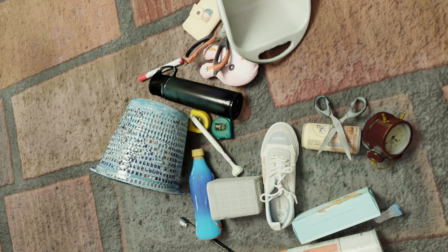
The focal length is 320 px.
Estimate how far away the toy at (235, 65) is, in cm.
78.4
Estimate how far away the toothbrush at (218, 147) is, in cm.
79.5
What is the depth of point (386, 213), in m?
0.652
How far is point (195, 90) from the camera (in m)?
0.772
